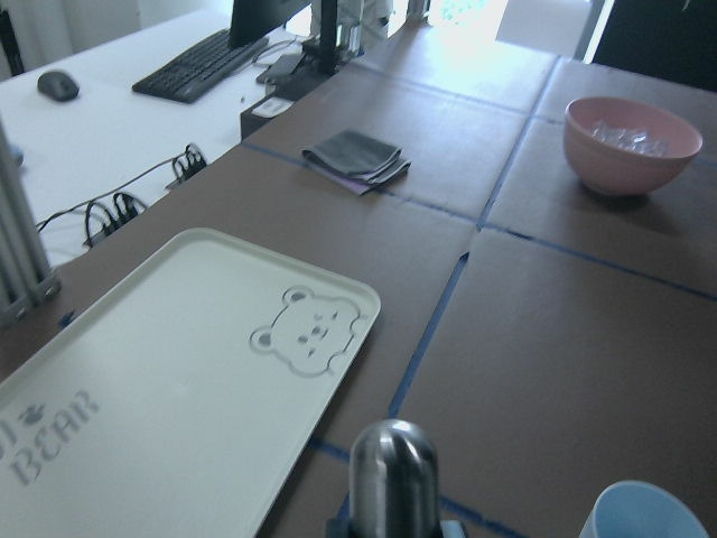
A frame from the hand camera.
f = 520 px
Does the gap between the lens and the spot at pixel <175, 237> exceed 44cm?
Yes
How much more depth does the spot at pixel <269, 103> have than the spot at pixel <150, 420>? Answer in centimeters.
59.3cm
Work out how far the spot at pixel <150, 420> is from the spot at pixel <269, 103>. Answer in centimeters.
75.5cm
distance camera the spot at pixel <505, 349>
Answer in centimeters.
55.6cm
Does the spot at pixel <521, 226> appear closer to the camera than the spot at pixel <31, 244> in this picture?
No
Not the pixel distance, the real one: how far is the spot at pixel <493, 81> from the spot at pixel <521, 226>? Answer in centimeters.
54.7cm
